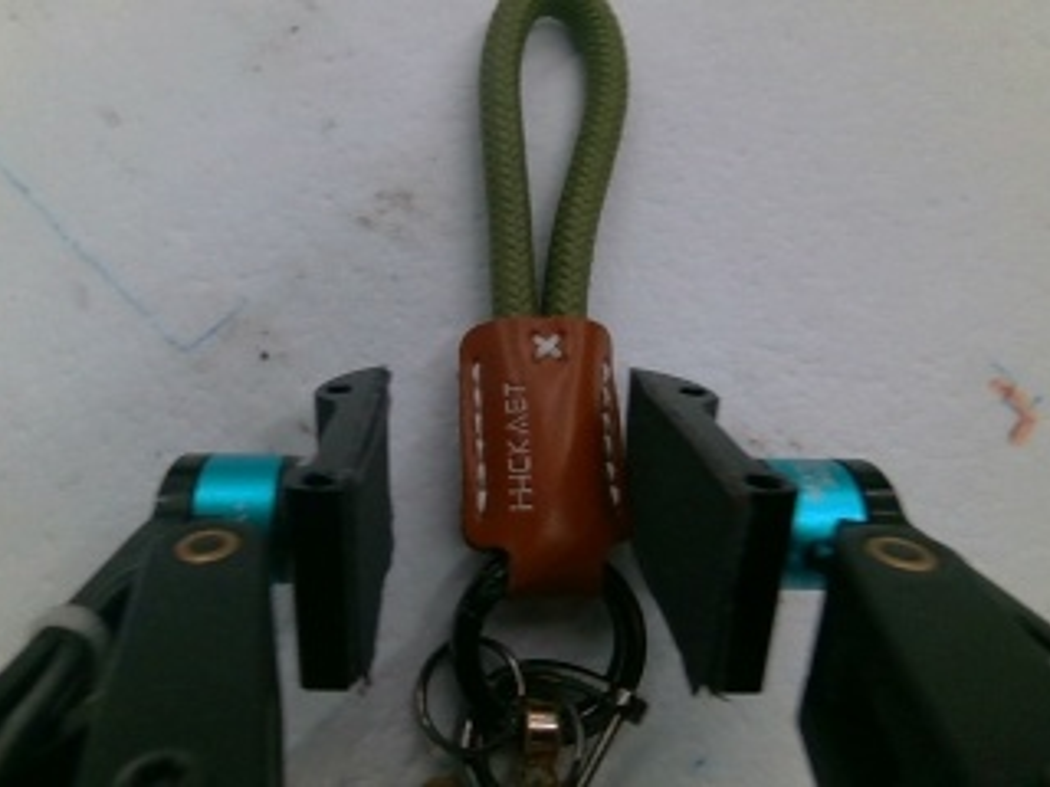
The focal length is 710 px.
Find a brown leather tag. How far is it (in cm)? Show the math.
Location: (539, 398)
Edges: (538, 318), (547, 590)
Size in the image = sqrt((547 - 538)**2 + (590 - 318)**2) = 272 px
Physical size ~ 3.8 cm
Distance = focal length * physical size / size in the image = 710 * 3.8 / 272 = 9.9 cm
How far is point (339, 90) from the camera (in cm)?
12.6
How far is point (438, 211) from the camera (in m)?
0.120
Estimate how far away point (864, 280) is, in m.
0.120
